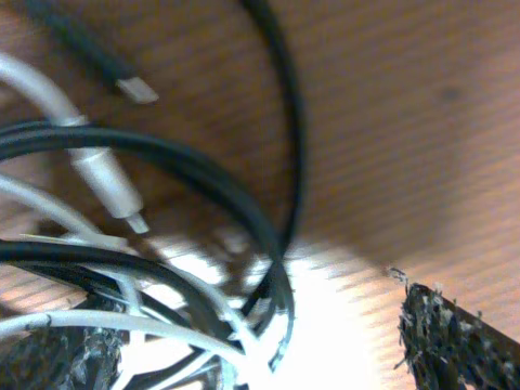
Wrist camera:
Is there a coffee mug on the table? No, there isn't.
Looking through the gripper camera, what's the vertical distance between the gripper's aim line and the spot seen at (x=107, y=190) in centimetres? up by 3.2 cm
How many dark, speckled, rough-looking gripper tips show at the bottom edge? There are two of them, one at the left and one at the right.
How far ahead, along the approach direction, is the spot seen at (x=107, y=190) from the gripper fingers in centimetres? around 1.6 cm
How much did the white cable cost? I can't tell the cable's price from a photo.
Is the spot seen at (x=107, y=190) positioned to the left or right of the gripper in this frame? left
